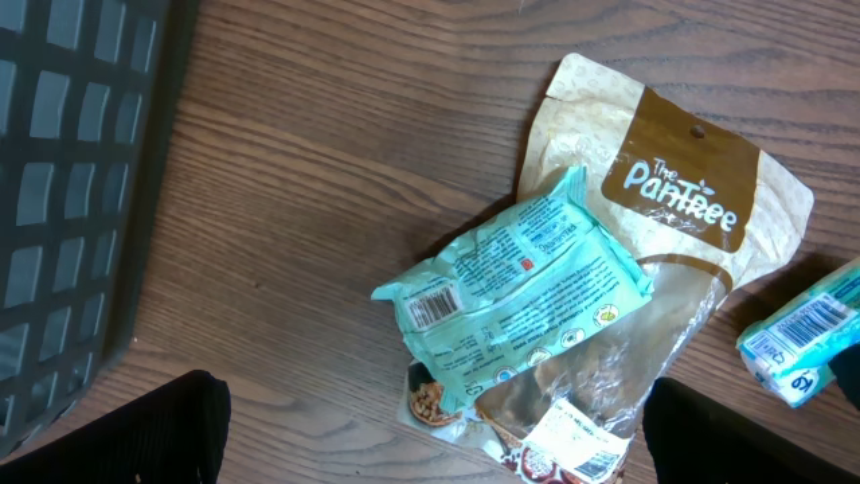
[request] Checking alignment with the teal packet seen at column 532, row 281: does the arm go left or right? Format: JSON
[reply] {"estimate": "right"}
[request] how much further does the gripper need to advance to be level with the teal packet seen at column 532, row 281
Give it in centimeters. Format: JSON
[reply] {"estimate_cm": 11.4}
